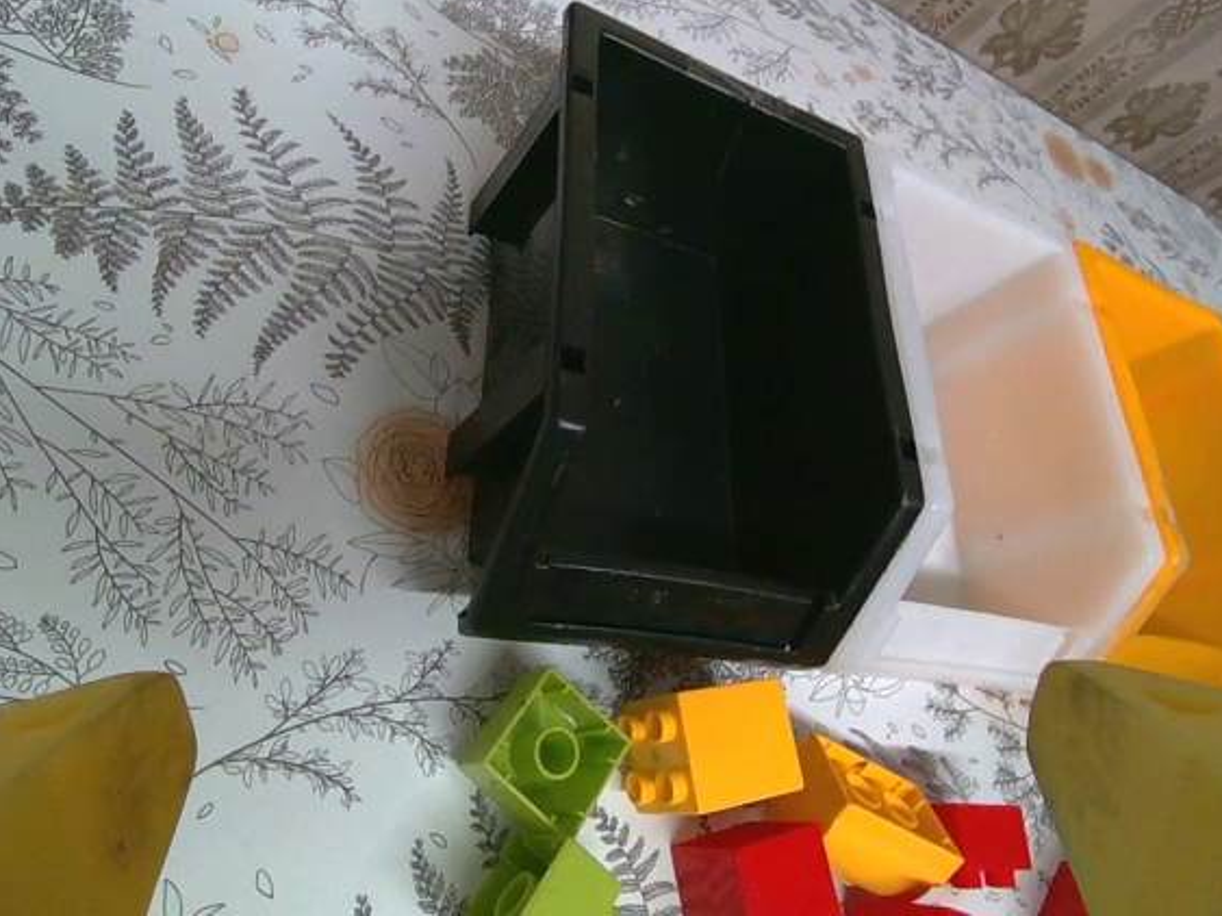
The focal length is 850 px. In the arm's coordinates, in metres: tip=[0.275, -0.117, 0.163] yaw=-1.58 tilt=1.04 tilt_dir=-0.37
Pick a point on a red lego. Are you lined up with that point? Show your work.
Red lego: pixel (756, 867)
Going straight down, the gripper lands at: (301, 783)
Error right in the image: about 0.115 m
Error up in the image: about -0.020 m
Image right, in the arm's axes = (cos(yaw), sin(yaw)) = (cos(-1.58), sin(-1.58)) = (-0.009, -1.000)
Image up, in the arm's axes = (-sin(yaw), cos(yaw)) = (1.000, -0.009)
Move = error right * image right + error up * image up = 0.115 * (-0.009, -1.000) + (-0.020) * (1.000, -0.009) = (-0.021, -0.115) m
Target = tip + move = (0.275, -0.117) + (-0.021, -0.115) = (0.254, -0.232) m
Distance to move = sqrt((-0.021)^2 + (-0.115)^2) = 0.117 m
Lined up (within 0.02 m)? 0.117 >= 0.02, so no
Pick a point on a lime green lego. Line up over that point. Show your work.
Lime green lego: pixel (550, 752)
Going straight down, the gripper lands at: (301, 783)
Error right in the image: about 0.061 m
Error up in the image: about 0.009 m
Image right, in the arm's axes = (cos(yaw), sin(yaw)) = (cos(-1.58), sin(-1.58)) = (-0.009, -1.000)
Image up, in the arm's axes = (-sin(yaw), cos(yaw)) = (1.000, -0.009)
Move = error right * image right + error up * image up = 0.061 * (-0.009, -1.000) + 0.009 * (1.000, -0.009) = (0.008, -0.061) m
Target = tip + move = (0.275, -0.117) + (0.008, -0.061) = (0.283, -0.178) m
Distance to move = sqrt(0.008^2 + (-0.061)^2) = 0.062 m
Lined up to begin with (within 0.02 m)? 0.062 >= 0.02, so no
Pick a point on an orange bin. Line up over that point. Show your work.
Orange bin: pixel (1205, 624)
Going straight down, the gripper lands at: (301, 783)
Error right in the image: about 0.385 m
Error up in the image: about 0.070 m
Image right, in the arm's axes = (cos(yaw), sin(yaw)) = (cos(-1.58), sin(-1.58)) = (-0.009, -1.000)
Image up, in the arm's axes = (-sin(yaw), cos(yaw)) = (1.000, -0.009)
Move = error right * image right + error up * image up = 0.385 * (-0.009, -1.000) + 0.070 * (1.000, -0.009) = (0.067, -0.386) m
Target = tip + move = (0.275, -0.117) + (0.067, -0.386) = (0.342, -0.503) m
Distance to move = sqrt(0.067^2 + (-0.386)^2) = 0.392 m
Lined up to begin with (within 0.02 m)? 0.392 >= 0.02, so no
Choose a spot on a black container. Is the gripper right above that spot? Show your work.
Black container: pixel (684, 448)
Going straight down, the gripper lands at: (301, 783)
Error right in the image: about 0.119 m
Error up in the image: about 0.113 m
Image right, in the arm's axes = (cos(yaw), sin(yaw)) = (cos(-1.58), sin(-1.58)) = (-0.009, -1.000)
Image up, in the arm's axes = (-sin(yaw), cos(yaw)) = (1.000, -0.009)
Move = error right * image right + error up * image up = 0.119 * (-0.009, -1.000) + 0.113 * (1.000, -0.009) = (0.112, -0.120) m
Target = tip + move = (0.275, -0.117) + (0.112, -0.120) = (0.387, -0.237) m
Distance to move = sqrt(0.112^2 + (-0.120)^2) = 0.164 m
Lined up (within 0.02 m)? 0.164 >= 0.02, so no
